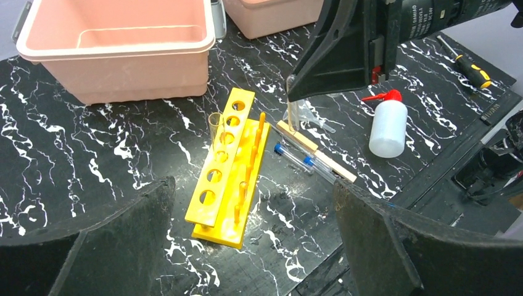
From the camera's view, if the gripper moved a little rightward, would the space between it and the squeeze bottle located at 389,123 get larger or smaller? smaller
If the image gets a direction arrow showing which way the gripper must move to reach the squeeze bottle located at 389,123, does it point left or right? right
